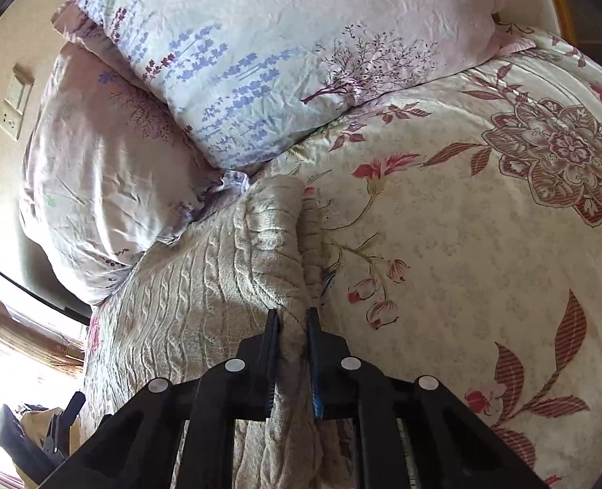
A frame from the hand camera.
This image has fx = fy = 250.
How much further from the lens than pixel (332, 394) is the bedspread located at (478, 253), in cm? 4.6
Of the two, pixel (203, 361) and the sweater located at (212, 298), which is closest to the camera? pixel (203, 361)
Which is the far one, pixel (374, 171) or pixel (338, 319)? pixel (374, 171)
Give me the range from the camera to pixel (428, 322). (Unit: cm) 11.3
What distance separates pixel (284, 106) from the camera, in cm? 21.3
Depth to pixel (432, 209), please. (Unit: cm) 14.2
